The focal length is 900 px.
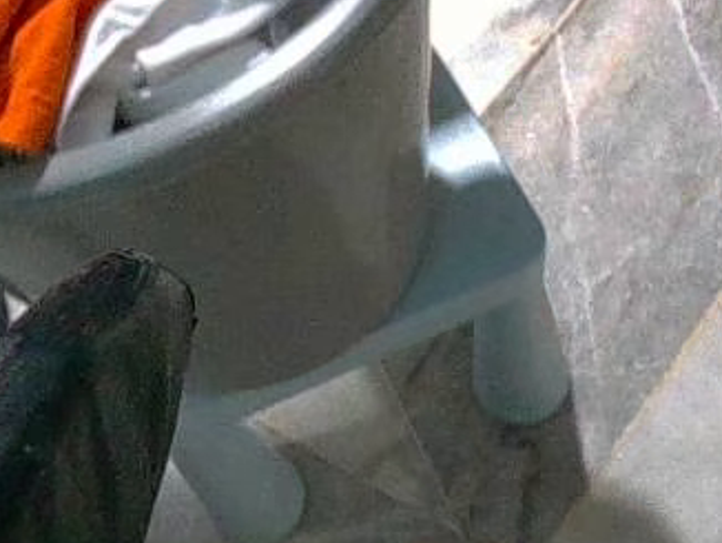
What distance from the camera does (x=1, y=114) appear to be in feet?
0.914

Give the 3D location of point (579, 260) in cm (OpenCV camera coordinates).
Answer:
(21.8, -1.1, 88.1)

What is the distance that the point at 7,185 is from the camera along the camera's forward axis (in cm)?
28.2

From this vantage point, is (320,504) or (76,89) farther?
(320,504)

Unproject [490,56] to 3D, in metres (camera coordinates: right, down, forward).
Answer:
(0.147, -0.241, 1.000)

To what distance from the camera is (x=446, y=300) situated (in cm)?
60.4

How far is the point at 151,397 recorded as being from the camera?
8.8 cm

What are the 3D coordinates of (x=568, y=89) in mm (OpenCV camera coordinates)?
(227, -198, 966)

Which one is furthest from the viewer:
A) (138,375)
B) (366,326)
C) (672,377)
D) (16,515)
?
(672,377)

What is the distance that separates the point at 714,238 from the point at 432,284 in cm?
40.2

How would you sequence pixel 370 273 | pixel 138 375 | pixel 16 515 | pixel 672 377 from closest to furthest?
pixel 16 515, pixel 138 375, pixel 370 273, pixel 672 377

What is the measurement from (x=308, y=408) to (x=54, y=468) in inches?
31.70

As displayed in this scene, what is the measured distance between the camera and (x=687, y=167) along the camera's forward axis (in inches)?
35.55

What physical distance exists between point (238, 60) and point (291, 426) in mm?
593

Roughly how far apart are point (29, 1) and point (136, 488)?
0.252 meters

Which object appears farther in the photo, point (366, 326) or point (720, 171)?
point (720, 171)

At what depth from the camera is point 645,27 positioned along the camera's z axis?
98.3cm

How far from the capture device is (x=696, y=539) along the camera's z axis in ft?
2.481

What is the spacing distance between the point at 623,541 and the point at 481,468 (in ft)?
0.452

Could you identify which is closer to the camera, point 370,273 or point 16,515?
point 16,515

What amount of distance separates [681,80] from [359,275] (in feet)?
1.956

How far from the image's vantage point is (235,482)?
2.349 feet

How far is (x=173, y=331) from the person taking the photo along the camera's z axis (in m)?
0.097
